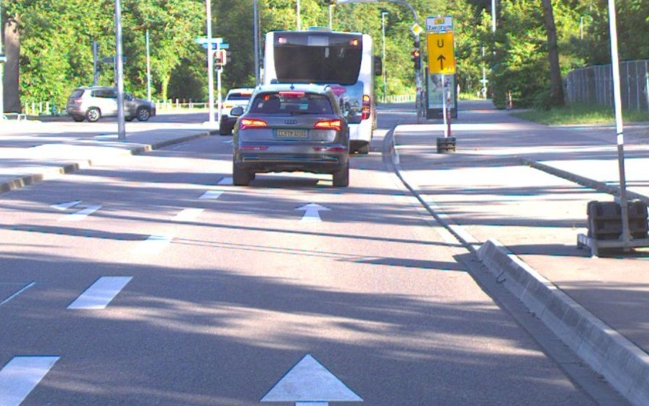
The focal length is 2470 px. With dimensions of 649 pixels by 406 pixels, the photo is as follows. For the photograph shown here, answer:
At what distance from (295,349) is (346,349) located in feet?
0.94

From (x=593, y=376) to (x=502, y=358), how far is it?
80 centimetres

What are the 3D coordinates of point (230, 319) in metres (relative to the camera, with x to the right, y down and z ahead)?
(-0.59, 0.73, 15.51)

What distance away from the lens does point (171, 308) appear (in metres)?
16.3

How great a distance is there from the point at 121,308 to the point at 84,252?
5.59 meters

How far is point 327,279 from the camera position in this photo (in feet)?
61.2

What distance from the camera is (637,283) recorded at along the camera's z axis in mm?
16037

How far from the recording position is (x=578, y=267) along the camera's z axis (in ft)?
59.5

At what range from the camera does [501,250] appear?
71.9 feet

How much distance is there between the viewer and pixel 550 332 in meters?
14.7

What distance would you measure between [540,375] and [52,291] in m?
5.72

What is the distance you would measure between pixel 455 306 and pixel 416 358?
3.11 meters

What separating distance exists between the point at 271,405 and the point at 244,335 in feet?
10.3

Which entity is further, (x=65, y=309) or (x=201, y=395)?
(x=65, y=309)

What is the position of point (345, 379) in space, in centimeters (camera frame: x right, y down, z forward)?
(11, 89, 1246)

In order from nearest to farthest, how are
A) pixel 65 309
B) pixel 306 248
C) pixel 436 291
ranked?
pixel 65 309, pixel 436 291, pixel 306 248

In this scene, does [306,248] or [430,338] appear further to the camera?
[306,248]

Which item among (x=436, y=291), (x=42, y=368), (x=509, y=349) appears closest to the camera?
(x=42, y=368)

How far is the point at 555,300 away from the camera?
53.9 ft

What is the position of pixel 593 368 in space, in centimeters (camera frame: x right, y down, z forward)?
(142, 86, 1299)

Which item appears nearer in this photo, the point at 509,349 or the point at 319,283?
the point at 509,349

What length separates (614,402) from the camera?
38.0ft

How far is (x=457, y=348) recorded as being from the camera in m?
13.9
